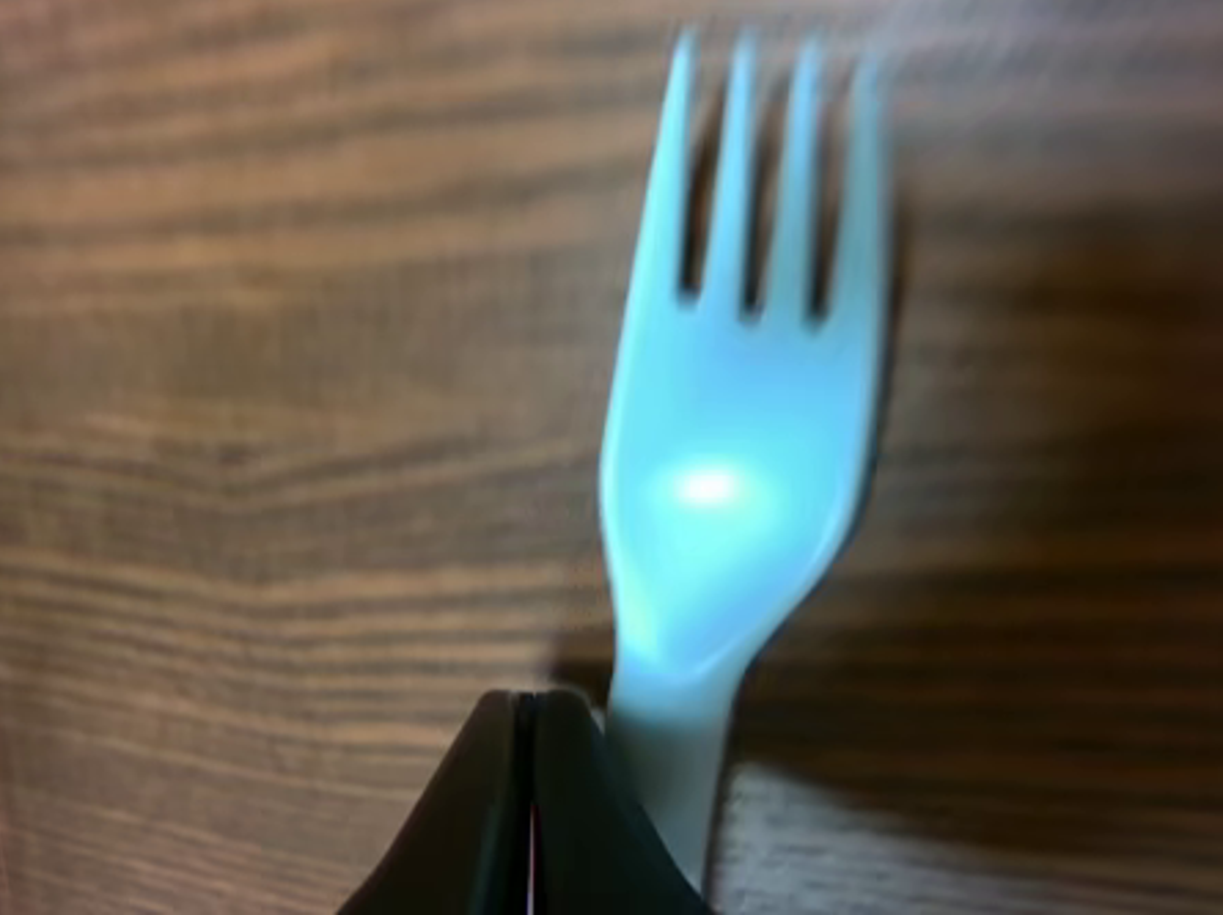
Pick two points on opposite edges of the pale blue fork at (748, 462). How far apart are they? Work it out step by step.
True span: about 2.6 cm
Edges: (607, 441), (865, 481)
Span in pixels = sqrt((865 - 607)^2 + (481 - 441)^2) = 261 px
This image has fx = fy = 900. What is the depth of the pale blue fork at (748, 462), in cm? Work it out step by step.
Distance = focal length * true span / span in pixels = 900 * 2.6 / 261 = 9.0 cm
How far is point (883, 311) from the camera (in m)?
0.083
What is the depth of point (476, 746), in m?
0.078
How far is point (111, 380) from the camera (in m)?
0.125
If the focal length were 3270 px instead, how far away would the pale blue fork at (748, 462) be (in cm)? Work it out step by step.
Distance = focal length * true span / span in pixels = 3270 * 2.6 / 261 = 32.6 cm
